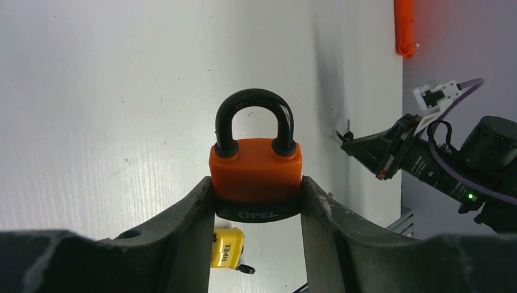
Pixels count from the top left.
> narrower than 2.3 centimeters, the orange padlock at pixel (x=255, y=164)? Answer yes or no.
No
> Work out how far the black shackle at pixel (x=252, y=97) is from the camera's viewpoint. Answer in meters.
0.104 meters.
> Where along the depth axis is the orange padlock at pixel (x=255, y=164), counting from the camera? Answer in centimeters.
Somewhere near 11.9 centimeters.
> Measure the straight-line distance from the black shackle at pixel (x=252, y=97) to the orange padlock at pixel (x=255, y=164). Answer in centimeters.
The distance is about 3.2 centimeters.
